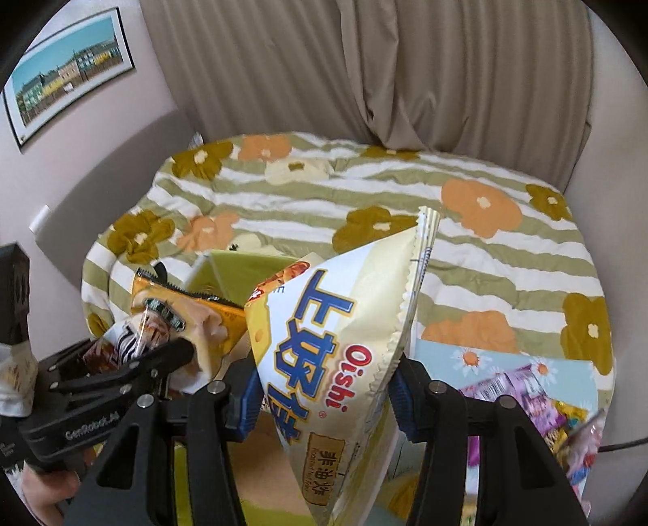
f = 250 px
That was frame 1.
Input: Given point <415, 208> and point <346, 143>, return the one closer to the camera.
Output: Point <415, 208>
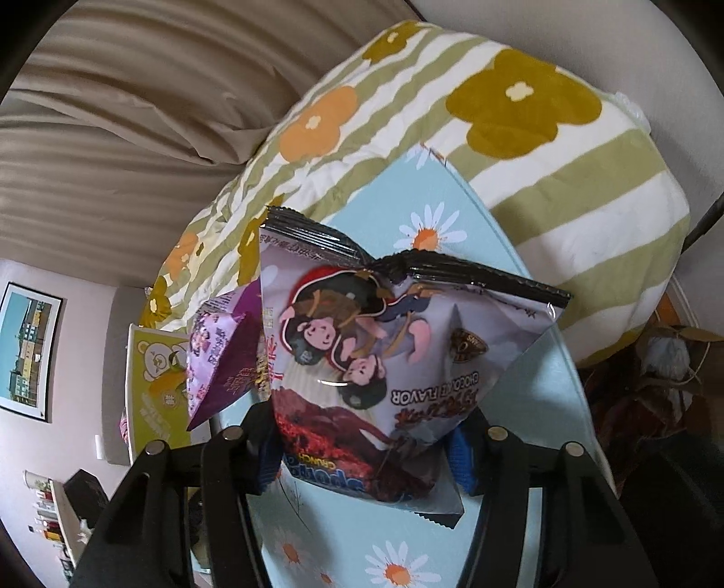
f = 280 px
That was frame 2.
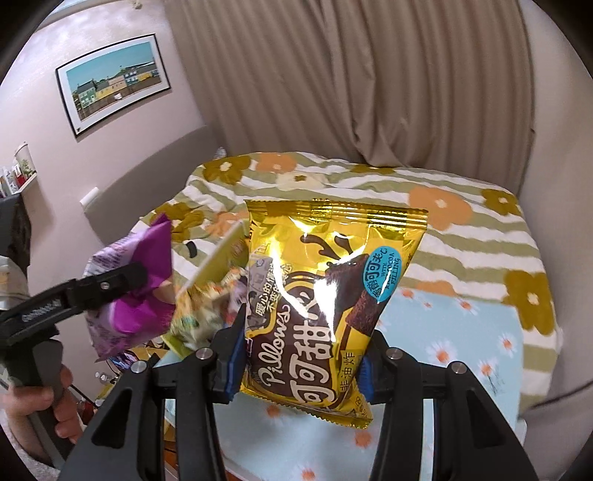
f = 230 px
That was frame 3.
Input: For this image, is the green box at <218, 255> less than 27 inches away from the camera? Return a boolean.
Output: True
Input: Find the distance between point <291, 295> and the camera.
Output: 3.3 inches
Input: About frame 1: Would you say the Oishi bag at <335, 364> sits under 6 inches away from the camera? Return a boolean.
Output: True
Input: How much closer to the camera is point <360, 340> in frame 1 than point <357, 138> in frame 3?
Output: 39.9 inches
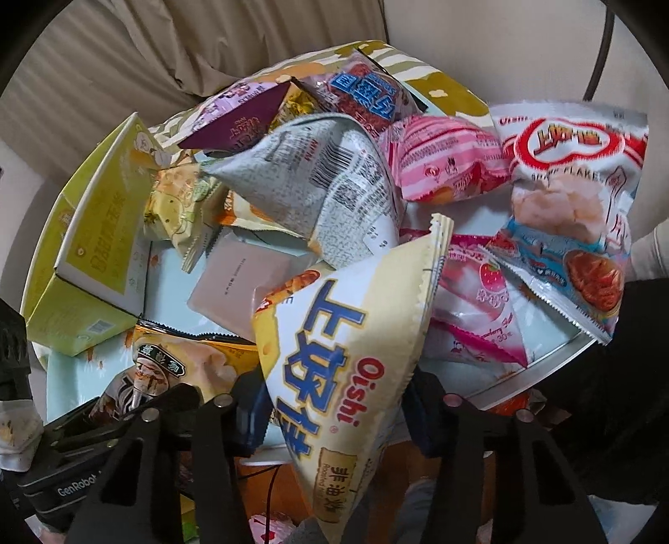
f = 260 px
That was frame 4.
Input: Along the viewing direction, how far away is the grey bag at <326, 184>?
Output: 4.4 inches
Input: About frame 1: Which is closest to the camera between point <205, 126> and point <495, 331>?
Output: Point <495, 331>
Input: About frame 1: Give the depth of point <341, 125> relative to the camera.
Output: 42.3 inches
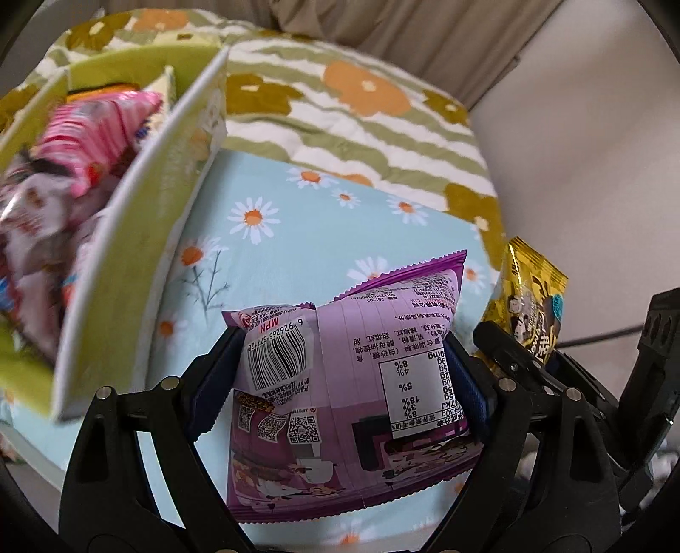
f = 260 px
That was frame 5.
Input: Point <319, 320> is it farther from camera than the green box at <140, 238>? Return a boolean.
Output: False
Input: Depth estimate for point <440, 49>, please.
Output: 34.2 inches
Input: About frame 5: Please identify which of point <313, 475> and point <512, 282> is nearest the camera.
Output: Point <313, 475>
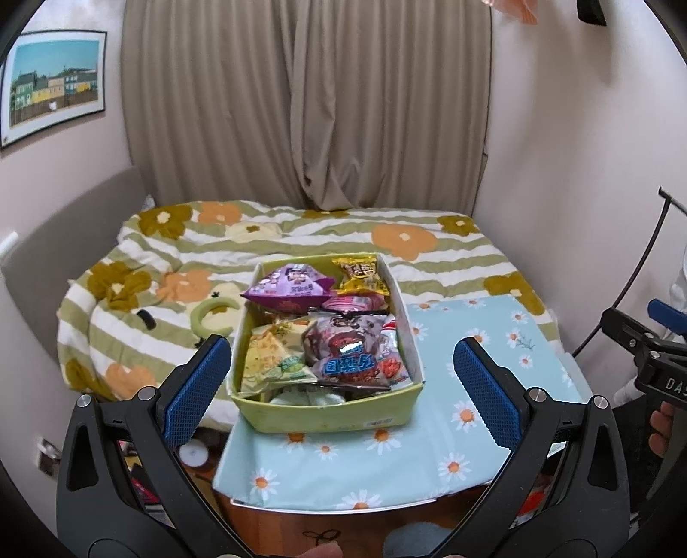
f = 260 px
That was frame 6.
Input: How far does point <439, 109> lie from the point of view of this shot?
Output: 50.6 inches
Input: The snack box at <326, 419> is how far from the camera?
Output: 12.0 inches
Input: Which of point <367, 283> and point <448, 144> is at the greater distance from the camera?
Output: Point <448, 144>
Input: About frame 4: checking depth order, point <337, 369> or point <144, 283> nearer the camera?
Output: Point <337, 369>
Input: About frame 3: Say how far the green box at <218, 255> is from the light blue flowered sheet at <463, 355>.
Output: 19.3 inches
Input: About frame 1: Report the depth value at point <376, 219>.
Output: 26.9 inches
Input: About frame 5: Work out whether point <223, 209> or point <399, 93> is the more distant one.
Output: Point <399, 93>
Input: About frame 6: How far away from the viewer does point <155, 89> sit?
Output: 36.9 inches
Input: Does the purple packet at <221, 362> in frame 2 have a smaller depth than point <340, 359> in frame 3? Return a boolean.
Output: False
